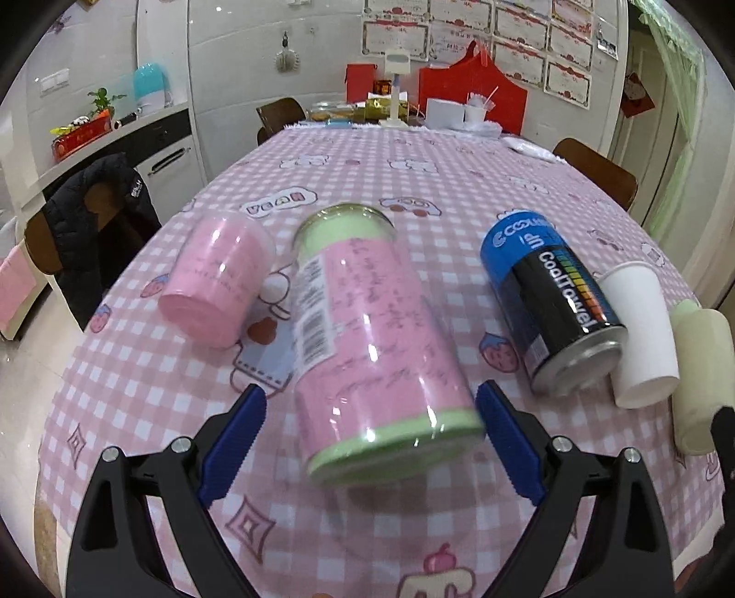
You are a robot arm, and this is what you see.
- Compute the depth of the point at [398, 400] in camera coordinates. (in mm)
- 78 mm
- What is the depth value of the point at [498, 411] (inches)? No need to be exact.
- 4 in
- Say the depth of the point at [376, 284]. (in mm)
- 108 mm
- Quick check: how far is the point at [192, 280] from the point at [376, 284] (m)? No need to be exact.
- 0.10 m
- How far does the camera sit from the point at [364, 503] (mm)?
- 106 mm
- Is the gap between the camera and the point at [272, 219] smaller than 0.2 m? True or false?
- False
